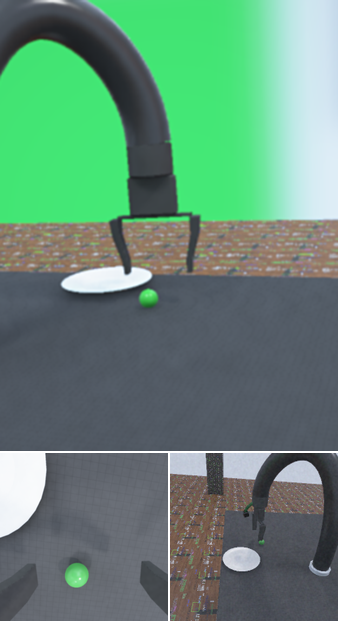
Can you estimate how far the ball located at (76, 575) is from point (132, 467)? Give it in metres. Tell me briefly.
Looks like 0.139 m.
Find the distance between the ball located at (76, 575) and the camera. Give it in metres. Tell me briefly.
About 0.150 m.
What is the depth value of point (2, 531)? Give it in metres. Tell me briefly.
Looks like 0.153 m.
